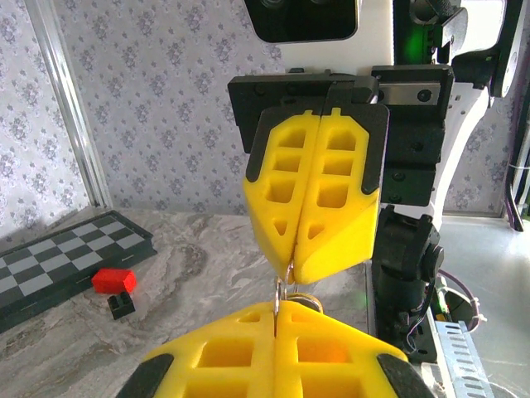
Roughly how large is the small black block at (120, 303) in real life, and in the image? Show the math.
Real size ≈ 3.2 cm
Opposite edges: (117, 295), (125, 314)
Size in the image = √((125 - 117)² + (314 - 295)²) = 21 px
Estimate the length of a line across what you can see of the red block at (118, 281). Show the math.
Real size ≈ 6.9 cm
Opposite edges: (92, 281), (136, 281)
Size in the image = 136 - 92 = 44 px
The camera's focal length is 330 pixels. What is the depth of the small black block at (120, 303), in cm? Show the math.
Depth = focal length · real size / size in the image = 330 · 3.2 / 21 = 50.3 cm
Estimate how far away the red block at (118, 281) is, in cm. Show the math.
Depth = focal length · real size / size in the image = 330 · 6.9 / 44 = 51.8 cm
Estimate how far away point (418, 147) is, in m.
0.154
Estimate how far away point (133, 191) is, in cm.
91.6
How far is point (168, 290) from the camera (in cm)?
54.1
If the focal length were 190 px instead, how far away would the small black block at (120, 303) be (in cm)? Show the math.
Depth = focal length · real size / size in the image = 190 · 3.2 / 21 = 29.0 cm
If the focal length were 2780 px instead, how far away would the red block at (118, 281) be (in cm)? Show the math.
Depth = focal length · real size / size in the image = 2780 · 6.9 / 44 = 436.0 cm
